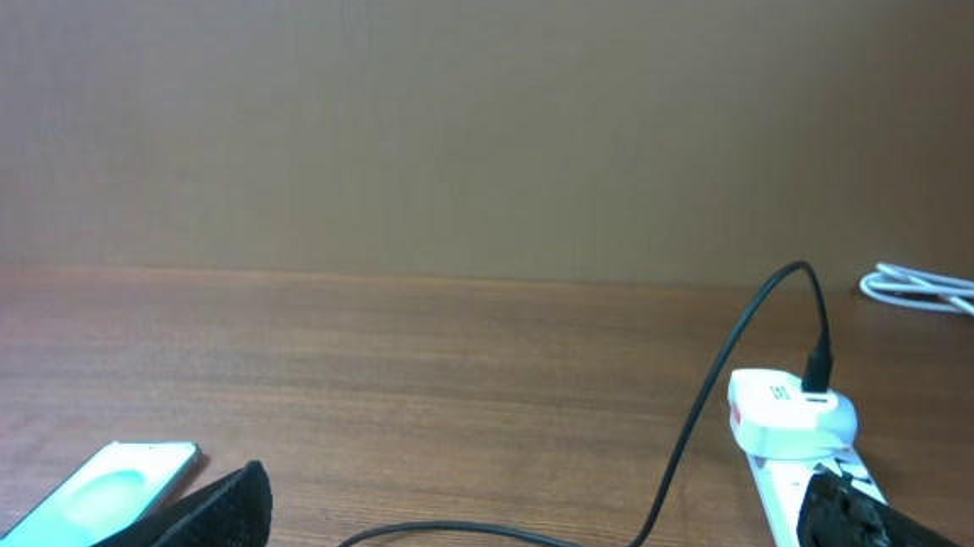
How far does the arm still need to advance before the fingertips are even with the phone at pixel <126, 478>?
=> 19.1 cm from the fingertips.
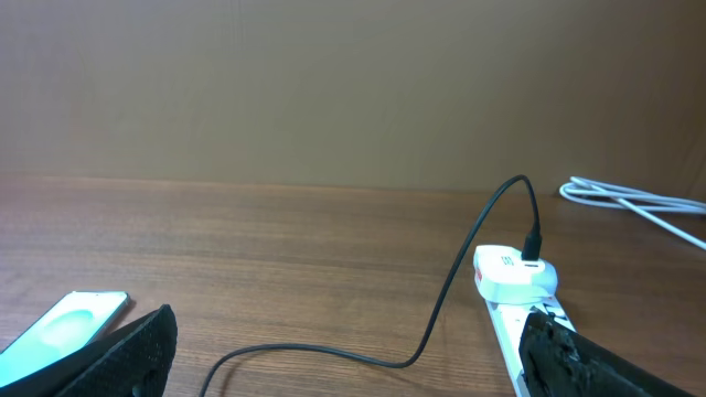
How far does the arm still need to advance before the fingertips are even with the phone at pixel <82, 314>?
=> 19.2 cm from the fingertips.
